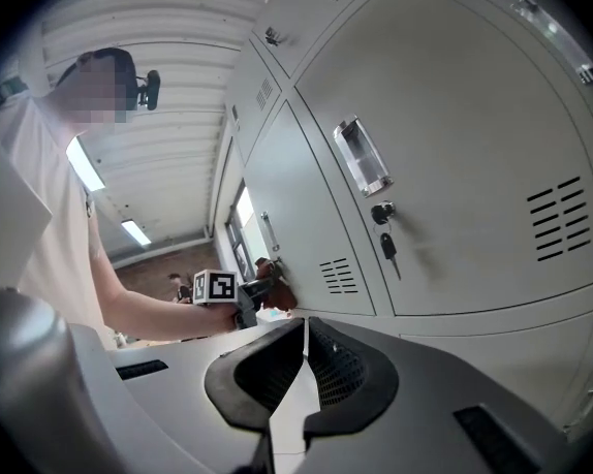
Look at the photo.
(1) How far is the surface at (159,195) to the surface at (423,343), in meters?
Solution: approx. 3.067 m
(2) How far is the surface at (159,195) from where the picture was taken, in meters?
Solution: approx. 1.993 m
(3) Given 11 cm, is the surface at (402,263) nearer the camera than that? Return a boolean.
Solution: false
